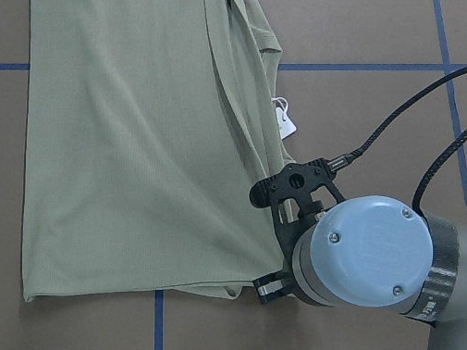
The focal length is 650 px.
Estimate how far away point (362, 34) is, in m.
0.925
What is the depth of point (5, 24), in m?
0.925
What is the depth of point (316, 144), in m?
0.862
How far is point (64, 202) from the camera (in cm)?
81.8
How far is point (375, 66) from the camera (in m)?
0.903
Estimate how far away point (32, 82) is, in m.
0.879
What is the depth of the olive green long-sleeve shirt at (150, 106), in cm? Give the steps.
True size ≈ 33.6 cm
Edges: (25, 106), (276, 106)
Size in the image = 276 - 25 = 251 px
Depth = focal length · true size / size in the image = 650 · 33.6 / 251 = 87.0 cm
